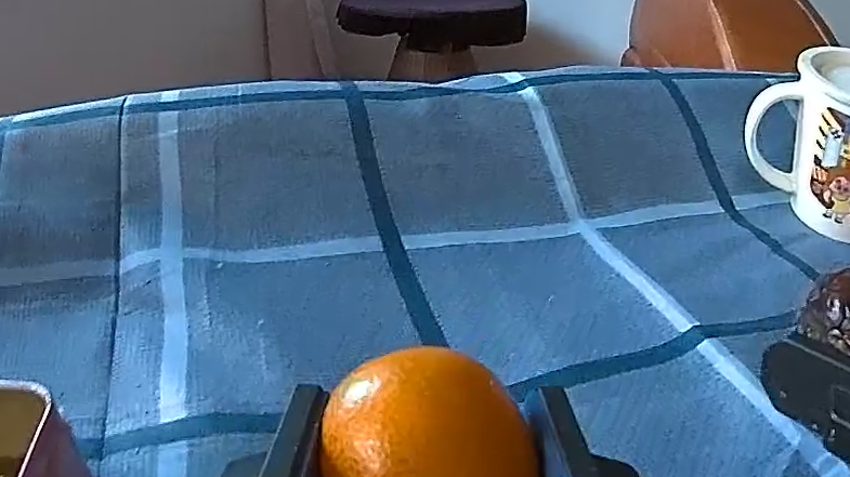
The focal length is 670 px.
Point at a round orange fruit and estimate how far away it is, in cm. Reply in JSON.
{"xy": [430, 471], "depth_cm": 9.4}
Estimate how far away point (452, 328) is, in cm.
27.4
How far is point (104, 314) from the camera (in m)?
0.271
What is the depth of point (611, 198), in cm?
36.4
